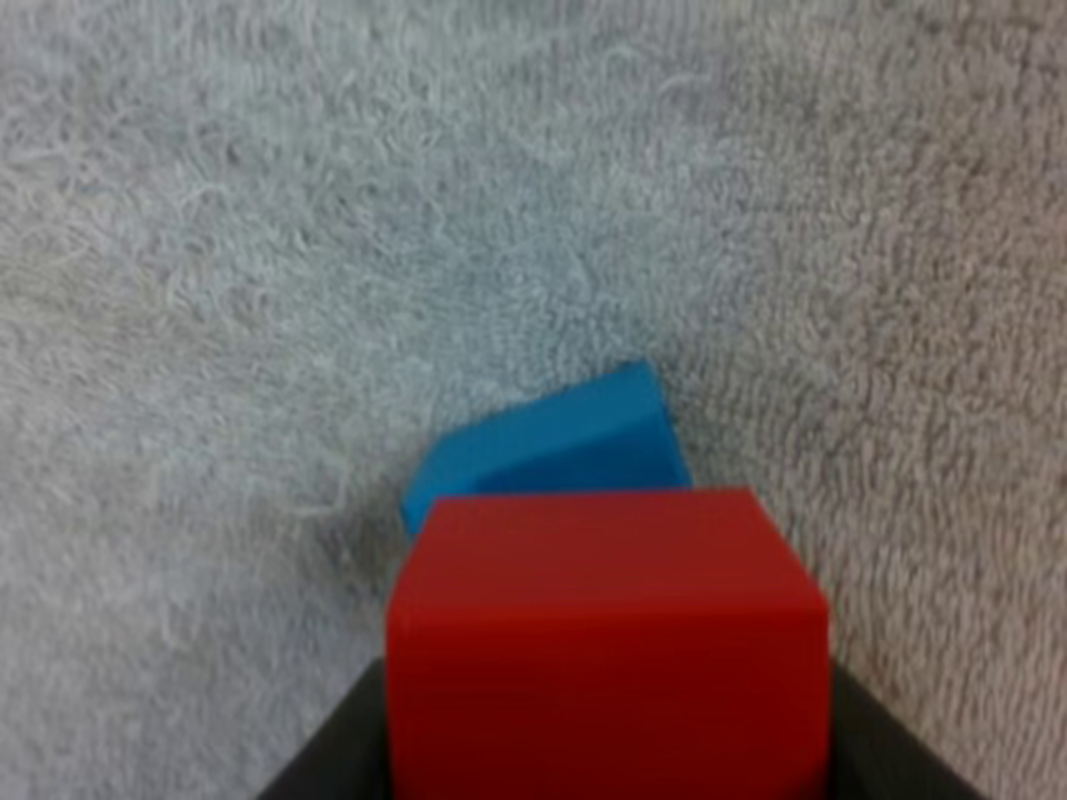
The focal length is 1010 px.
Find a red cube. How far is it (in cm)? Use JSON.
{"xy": [617, 645], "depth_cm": 8.5}
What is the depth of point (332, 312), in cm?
17.0
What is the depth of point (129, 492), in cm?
18.0
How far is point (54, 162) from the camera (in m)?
0.163
